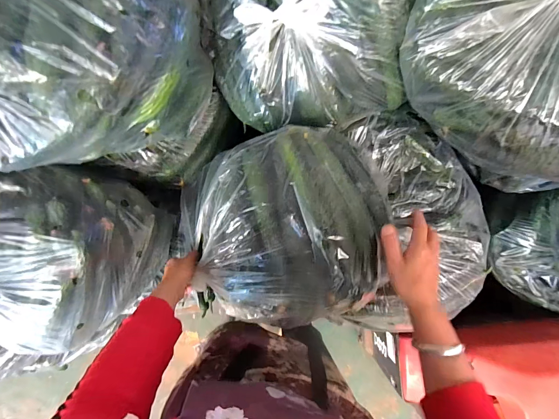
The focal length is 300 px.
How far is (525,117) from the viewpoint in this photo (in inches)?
15.97

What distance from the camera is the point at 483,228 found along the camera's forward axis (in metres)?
0.611

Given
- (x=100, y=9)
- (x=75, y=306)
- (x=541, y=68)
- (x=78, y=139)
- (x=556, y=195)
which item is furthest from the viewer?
(x=556, y=195)

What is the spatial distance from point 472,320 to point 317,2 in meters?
0.792

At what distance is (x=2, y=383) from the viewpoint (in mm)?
1341

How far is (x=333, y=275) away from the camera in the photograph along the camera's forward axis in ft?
1.511

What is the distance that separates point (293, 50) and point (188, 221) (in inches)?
15.53

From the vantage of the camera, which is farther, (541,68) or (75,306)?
(75,306)

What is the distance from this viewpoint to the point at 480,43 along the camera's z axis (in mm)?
418

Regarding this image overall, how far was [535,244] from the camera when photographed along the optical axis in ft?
2.483

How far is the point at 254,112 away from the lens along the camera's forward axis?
0.632 meters

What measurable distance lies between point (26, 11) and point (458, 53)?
1.878ft

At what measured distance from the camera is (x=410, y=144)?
23.34 inches

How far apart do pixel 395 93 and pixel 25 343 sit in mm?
849

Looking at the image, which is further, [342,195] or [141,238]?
[141,238]

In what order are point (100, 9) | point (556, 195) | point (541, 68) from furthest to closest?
point (556, 195), point (100, 9), point (541, 68)

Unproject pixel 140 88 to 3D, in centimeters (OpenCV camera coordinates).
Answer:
(-20.9, -18.1, 47.8)

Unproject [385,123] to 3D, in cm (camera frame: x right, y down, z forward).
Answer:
(21.4, -17.1, 61.8)

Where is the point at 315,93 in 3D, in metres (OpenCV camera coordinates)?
(0.066, -0.210, 0.569)

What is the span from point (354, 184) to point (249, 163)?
0.181 m

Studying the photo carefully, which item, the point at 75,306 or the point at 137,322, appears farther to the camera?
the point at 75,306

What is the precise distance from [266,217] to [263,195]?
37 mm

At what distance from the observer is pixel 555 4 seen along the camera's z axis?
36.6 cm
